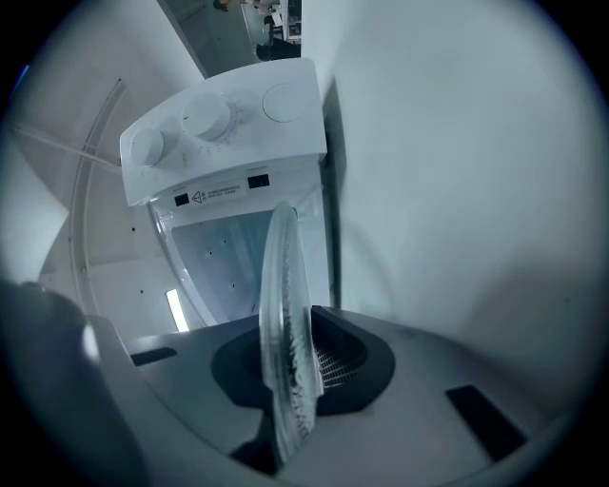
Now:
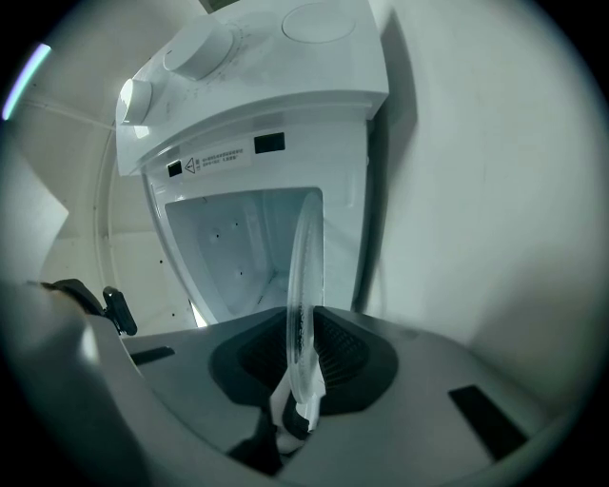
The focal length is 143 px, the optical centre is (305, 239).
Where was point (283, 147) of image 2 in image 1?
[268, 184]
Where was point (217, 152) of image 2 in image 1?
[220, 188]
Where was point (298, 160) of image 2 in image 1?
[278, 192]
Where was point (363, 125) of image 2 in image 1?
[317, 164]
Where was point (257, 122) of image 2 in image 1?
[249, 169]
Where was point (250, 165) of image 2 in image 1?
[246, 197]
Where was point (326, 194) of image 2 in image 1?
[299, 214]
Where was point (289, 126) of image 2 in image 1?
[271, 170]
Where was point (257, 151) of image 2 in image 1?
[250, 187]
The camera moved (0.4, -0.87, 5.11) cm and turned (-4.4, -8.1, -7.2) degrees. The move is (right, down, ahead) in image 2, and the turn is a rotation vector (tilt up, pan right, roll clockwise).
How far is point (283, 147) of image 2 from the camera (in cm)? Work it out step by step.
Same point in image 1: (268, 184)
Lens distortion: too large to triangulate
Depth ≈ 8.4 cm
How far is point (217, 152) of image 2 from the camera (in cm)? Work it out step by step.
Same point in image 1: (220, 188)
Lens distortion: too large to triangulate
Depth ≈ 8.9 cm
